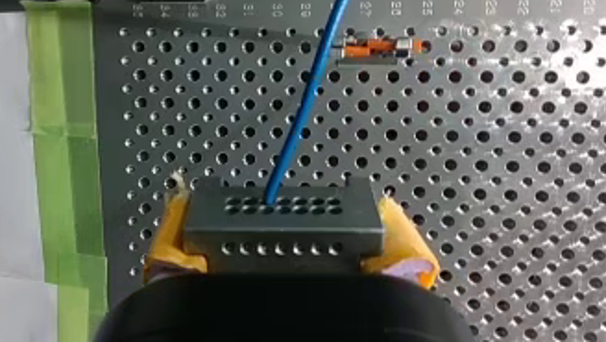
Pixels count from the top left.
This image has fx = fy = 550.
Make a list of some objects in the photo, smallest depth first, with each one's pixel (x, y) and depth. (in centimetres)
1. orange cylindrical component: [372, 47], 22.1 cm
2. green tape strip: [61, 65], 40.8 cm
3. green tape strip: [72, 302], 43.8 cm

